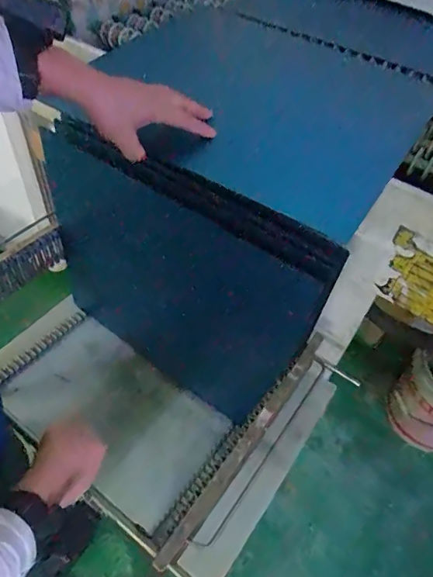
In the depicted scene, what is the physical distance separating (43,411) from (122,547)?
539mm

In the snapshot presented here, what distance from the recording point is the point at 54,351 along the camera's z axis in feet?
2.908

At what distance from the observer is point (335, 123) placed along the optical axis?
1.007 metres

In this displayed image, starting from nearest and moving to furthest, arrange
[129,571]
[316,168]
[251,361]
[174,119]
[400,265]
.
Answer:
1. [174,119]
2. [400,265]
3. [251,361]
4. [316,168]
5. [129,571]

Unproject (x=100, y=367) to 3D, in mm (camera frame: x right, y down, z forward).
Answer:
(-235, 161, 903)

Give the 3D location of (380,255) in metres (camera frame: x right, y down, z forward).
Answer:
(0.238, -0.048, 0.647)

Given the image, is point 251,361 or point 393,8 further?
point 393,8

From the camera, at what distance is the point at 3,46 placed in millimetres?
447

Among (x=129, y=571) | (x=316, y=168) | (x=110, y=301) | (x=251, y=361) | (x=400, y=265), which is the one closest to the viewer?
(x=400, y=265)

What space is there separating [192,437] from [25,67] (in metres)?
0.677

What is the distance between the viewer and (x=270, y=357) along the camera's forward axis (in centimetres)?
69.2

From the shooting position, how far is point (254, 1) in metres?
1.070

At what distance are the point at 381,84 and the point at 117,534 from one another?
1.232m

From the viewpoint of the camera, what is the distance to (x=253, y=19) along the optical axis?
1064 millimetres

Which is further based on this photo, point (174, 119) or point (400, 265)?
point (400, 265)

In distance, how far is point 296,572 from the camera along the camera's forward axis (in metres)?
1.158

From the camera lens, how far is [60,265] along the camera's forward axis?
0.865 m

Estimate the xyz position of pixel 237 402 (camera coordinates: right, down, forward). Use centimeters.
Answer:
(3.4, 18.9, 74.2)

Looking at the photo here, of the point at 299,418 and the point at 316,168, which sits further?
the point at 316,168

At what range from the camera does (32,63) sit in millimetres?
468

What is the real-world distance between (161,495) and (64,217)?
0.540 meters

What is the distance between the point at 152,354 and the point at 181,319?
0.416 ft

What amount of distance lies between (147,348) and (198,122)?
0.455 m
